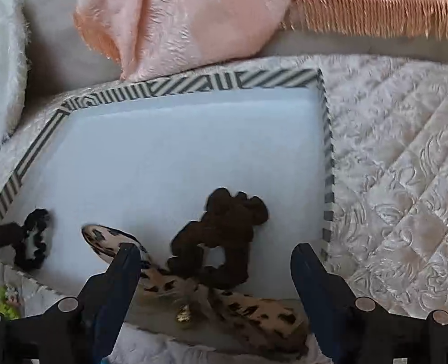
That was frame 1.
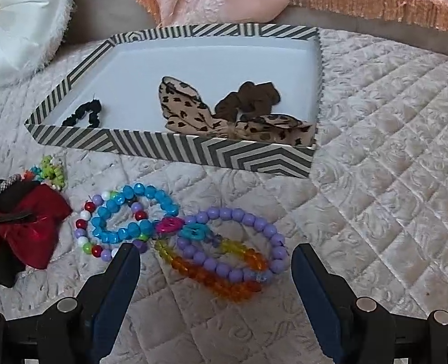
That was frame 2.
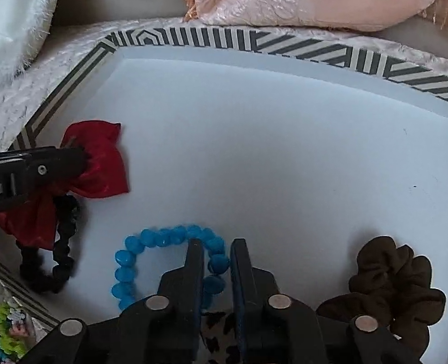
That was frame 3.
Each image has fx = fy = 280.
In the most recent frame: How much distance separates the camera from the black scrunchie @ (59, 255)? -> ~140 mm.
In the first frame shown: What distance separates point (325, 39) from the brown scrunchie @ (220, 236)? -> ~266 mm.
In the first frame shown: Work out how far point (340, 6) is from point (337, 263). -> ~257 mm.
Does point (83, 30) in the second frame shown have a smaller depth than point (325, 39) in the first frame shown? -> No.
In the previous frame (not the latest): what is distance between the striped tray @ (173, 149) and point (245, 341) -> ~160 mm.
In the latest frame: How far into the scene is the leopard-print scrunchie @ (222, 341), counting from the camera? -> ~100 mm.
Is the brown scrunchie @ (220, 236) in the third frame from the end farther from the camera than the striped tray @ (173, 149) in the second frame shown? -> No.
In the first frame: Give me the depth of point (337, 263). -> ~162 mm.
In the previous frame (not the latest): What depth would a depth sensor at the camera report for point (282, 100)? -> ~281 mm.
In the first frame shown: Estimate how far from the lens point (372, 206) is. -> ~178 mm.
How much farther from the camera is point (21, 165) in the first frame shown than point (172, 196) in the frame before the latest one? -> 47 mm.
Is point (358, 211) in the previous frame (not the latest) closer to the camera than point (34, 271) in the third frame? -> No.
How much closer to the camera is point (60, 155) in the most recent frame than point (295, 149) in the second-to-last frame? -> 48 mm.
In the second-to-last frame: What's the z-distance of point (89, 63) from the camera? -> ~364 mm.
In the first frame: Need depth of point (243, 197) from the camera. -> ~189 mm.
